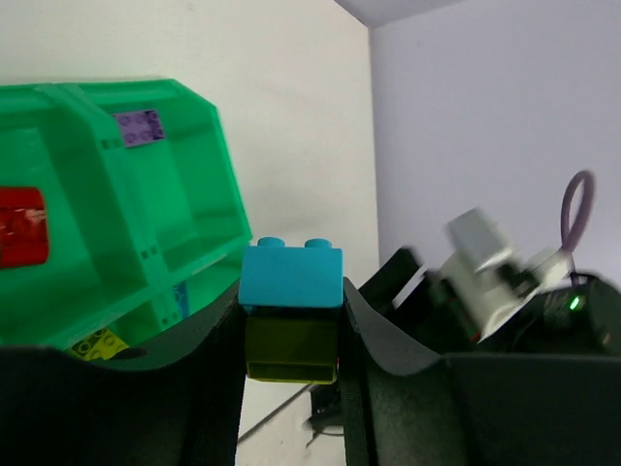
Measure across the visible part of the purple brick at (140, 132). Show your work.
Real span ≈ 3.1 cm
Endpoints: (134, 111), (144, 144)
Apparent span = √((144 - 134)² + (144 - 111)²) = 34 px
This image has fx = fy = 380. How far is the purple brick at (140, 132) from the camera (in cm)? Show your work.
Distance = focal length × real span / apparent span = 380 × 3.1 / 34 = 34.6 cm
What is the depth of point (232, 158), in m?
0.50
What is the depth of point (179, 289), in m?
0.41
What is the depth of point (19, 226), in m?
0.28
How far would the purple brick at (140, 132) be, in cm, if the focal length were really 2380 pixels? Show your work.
Distance = focal length × real span / apparent span = 2380 × 3.1 / 34 = 217.0 cm
